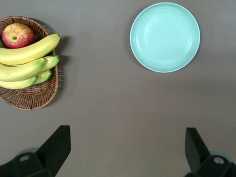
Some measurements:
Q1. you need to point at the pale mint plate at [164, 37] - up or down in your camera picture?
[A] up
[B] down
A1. [A] up

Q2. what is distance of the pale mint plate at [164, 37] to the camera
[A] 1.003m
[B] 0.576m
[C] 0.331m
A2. [B] 0.576m

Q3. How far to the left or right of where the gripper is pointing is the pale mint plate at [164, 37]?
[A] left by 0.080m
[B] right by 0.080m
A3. [B] right by 0.080m

